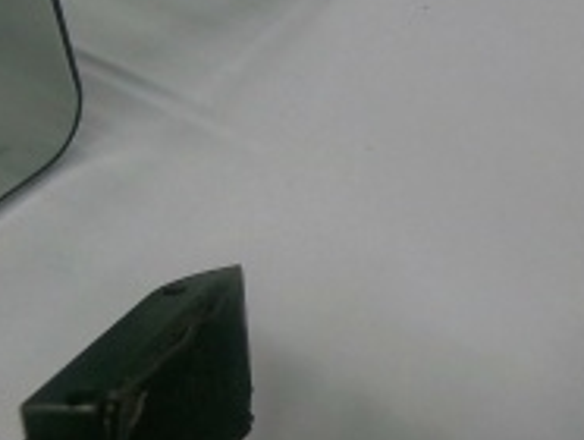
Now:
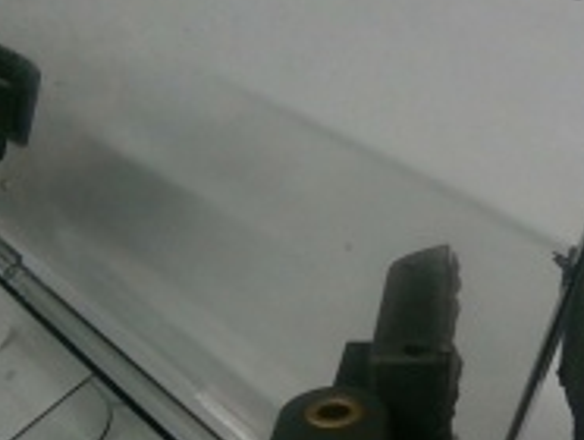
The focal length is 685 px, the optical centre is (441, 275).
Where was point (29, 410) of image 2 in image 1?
out of view
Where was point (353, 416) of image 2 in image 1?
on the gripper
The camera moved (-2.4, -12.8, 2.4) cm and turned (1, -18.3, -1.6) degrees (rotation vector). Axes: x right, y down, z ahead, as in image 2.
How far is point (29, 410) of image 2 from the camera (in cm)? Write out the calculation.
Match in image 1: out of view, so can't triangulate
Depth by eye ≈ 21.3 cm
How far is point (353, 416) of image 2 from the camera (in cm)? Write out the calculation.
Match in image 1: it moves with the camera, so can't triangulate
Depth by eye ≈ 6.9 cm
